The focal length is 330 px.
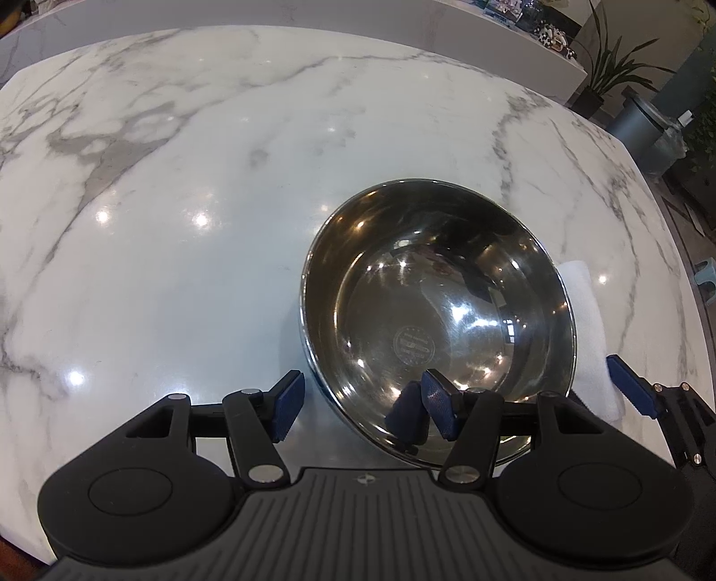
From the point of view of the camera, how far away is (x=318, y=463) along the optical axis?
0.16 metres

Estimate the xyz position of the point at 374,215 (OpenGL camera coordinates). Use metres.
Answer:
(0.005, 0.039, -0.155)

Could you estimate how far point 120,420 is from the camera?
0.445 feet

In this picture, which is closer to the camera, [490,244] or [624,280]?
[490,244]

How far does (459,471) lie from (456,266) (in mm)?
124

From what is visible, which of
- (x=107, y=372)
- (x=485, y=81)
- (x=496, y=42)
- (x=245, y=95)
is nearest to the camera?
(x=107, y=372)

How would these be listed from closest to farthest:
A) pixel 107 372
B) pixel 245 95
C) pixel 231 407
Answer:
1. pixel 231 407
2. pixel 107 372
3. pixel 245 95

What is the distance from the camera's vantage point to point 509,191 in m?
0.28

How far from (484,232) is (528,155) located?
0.23 meters

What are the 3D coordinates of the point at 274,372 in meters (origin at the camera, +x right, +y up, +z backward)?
(-0.048, -0.040, -0.169)

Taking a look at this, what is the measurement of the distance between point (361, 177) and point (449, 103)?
17.7cm

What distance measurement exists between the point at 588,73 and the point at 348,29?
50.01 inches

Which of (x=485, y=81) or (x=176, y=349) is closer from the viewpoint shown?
(x=176, y=349)

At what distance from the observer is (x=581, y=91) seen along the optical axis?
1215 millimetres

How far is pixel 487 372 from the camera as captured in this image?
15.8 centimetres

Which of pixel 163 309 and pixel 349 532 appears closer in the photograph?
pixel 349 532

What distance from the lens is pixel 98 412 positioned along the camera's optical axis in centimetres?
13.3

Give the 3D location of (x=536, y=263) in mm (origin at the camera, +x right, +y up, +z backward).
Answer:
(89, 18, -156)

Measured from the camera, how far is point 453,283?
0.556ft

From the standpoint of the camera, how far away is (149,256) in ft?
0.57

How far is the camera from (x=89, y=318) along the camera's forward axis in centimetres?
15.0

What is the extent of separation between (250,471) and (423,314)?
0.12 metres

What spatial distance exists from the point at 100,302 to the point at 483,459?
8.25 inches
